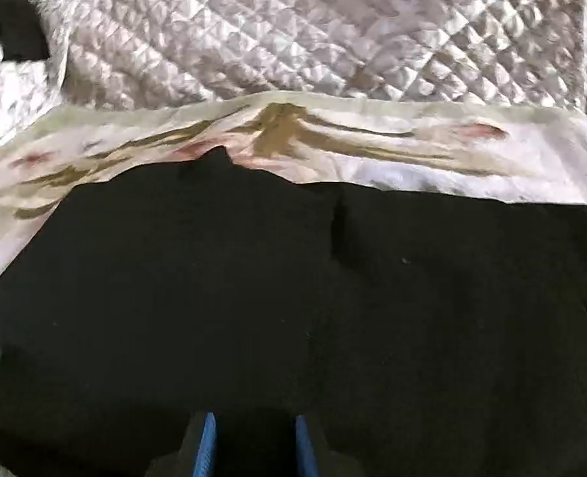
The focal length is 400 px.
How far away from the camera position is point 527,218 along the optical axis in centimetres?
19.9

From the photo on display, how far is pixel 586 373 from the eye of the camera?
114 millimetres

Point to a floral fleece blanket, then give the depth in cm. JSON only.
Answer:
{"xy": [386, 148], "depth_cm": 33.0}

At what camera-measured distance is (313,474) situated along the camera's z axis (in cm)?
7.9

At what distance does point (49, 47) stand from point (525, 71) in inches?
27.99

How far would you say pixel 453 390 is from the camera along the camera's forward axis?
0.388 feet

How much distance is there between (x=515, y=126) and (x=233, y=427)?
1.316ft

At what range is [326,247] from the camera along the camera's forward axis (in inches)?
7.37

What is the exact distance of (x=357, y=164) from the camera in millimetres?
299

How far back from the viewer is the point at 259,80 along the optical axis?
1.692ft

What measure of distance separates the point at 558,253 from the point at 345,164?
0.172 m

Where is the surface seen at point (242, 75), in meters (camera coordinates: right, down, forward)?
(-0.063, -0.226, 0.514)

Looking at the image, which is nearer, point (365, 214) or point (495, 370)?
point (495, 370)

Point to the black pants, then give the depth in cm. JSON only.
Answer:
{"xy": [353, 310], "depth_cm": 15.1}

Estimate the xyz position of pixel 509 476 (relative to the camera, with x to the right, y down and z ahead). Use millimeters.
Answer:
(69, 67, 93)

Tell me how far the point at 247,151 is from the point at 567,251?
0.815 feet

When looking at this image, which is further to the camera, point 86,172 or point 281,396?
point 86,172

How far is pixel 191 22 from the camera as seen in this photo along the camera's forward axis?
1.639ft

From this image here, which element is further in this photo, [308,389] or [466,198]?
[466,198]
